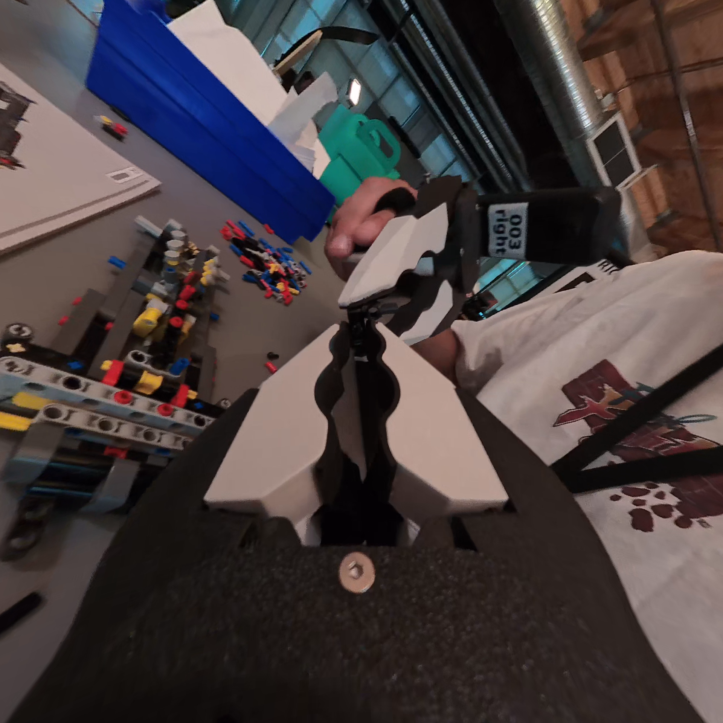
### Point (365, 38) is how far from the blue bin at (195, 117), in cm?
136

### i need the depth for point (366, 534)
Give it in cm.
20

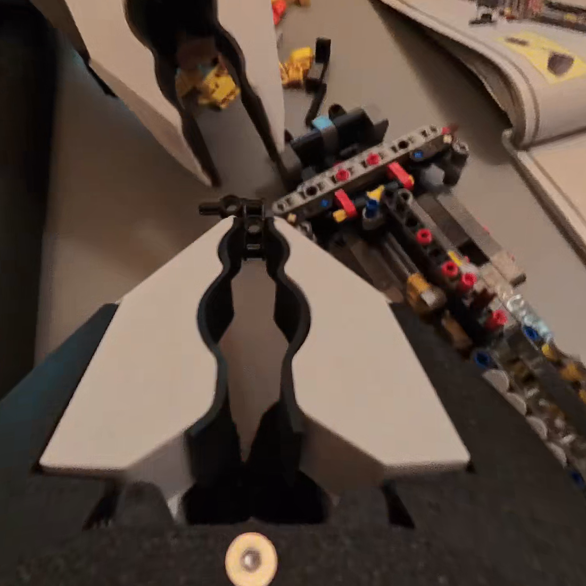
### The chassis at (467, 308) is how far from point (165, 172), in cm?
17

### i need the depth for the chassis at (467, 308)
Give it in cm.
16

